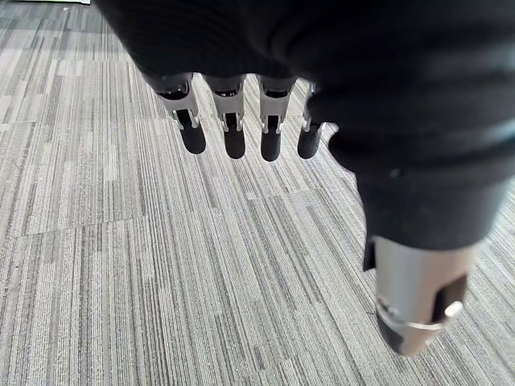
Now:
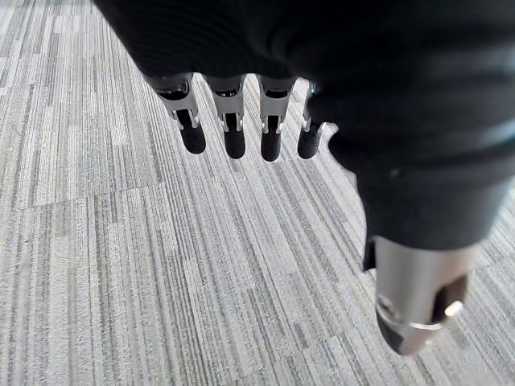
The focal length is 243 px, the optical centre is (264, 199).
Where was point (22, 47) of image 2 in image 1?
[26, 87]
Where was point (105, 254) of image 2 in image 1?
[87, 280]
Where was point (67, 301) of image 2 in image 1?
[49, 323]
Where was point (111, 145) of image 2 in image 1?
[102, 180]
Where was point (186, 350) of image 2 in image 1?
[154, 370]
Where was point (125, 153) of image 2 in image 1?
[115, 188]
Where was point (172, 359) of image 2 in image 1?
[141, 378]
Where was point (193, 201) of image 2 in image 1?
[172, 233]
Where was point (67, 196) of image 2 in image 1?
[58, 226]
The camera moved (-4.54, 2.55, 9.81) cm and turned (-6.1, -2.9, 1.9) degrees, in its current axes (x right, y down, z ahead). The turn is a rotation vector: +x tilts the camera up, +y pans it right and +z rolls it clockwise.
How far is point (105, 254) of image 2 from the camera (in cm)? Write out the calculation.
In image 1: (87, 280)
Lens distortion: small
Without the rotation = (87, 280) rotated by (6.1, 2.9, -1.9) degrees = (112, 255)
Shift in x = 112 - 105 = 7 px, too small to triangulate
Estimated depth ~ 51.9 cm
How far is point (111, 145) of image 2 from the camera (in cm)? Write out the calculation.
In image 1: (102, 180)
Lens distortion: small
Without the rotation = (102, 180) rotated by (6.1, 2.9, -1.9) degrees = (116, 160)
Shift in y = 160 - 145 = 15 px
Pixels from centre = 160 - 199 = -39 px
Depth = (focal length * move down - pixels from centre * move ahead) / shift = (243 * 2.55 - (-39) * 9.81) / 15 = (619.65 - (-382.59)) / 15 = 1002.24 / 15 = 66.8 cm
